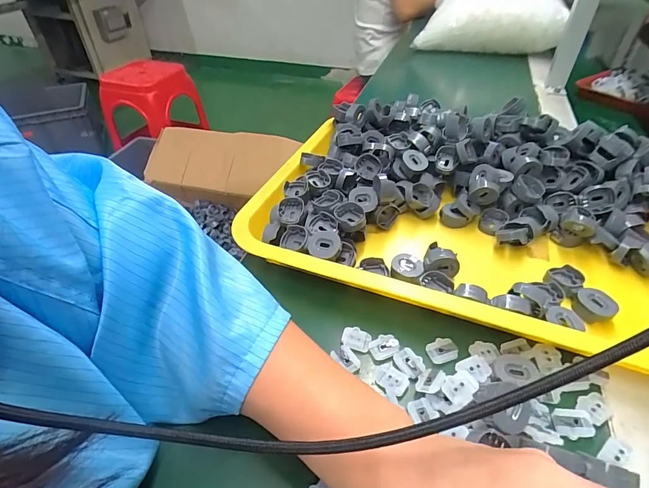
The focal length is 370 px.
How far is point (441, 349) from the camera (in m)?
0.267
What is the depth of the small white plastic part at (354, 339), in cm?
27.9
